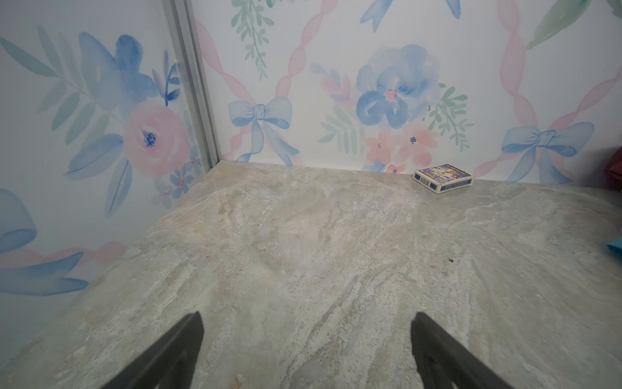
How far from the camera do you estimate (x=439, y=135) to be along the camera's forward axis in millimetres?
443

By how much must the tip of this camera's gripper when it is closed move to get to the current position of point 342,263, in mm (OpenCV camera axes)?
(45, 21, 171)

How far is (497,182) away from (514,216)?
114 millimetres

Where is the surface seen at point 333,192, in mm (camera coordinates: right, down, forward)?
(50, -12, 396)

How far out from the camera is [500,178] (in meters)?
0.466

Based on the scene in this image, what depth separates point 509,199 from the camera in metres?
0.383

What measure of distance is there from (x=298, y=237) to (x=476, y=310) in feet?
0.681

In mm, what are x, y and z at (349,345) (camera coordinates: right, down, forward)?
(38, 120, 192)

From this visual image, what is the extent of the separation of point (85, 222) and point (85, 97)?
14.8 cm

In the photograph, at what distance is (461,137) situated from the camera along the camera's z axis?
43.8 cm

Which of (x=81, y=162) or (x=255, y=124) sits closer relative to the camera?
(x=81, y=162)

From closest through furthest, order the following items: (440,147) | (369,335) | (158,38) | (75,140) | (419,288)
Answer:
(369,335), (419,288), (75,140), (158,38), (440,147)

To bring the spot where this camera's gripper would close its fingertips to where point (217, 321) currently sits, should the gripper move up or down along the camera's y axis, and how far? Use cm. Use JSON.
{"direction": "down", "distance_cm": 5.8}

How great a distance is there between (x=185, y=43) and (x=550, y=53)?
62.8cm

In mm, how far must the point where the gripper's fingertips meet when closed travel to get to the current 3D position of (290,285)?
152

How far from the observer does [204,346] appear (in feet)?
0.623

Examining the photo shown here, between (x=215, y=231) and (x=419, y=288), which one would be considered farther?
(x=215, y=231)

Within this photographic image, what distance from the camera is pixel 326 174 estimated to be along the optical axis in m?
0.450

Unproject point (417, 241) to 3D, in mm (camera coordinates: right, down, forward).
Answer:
(152, 53, 297)

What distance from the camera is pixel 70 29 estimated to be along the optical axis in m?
0.251

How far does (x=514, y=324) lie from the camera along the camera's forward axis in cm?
20.8

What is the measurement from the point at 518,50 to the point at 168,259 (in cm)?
61.2

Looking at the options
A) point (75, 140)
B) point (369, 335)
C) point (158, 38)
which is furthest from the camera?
point (158, 38)

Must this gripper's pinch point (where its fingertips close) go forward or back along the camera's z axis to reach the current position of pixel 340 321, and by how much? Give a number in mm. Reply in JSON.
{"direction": "forward", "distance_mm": 114}

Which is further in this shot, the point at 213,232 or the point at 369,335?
the point at 213,232

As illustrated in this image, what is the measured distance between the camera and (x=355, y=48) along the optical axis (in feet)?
1.286

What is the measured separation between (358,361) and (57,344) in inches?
10.35
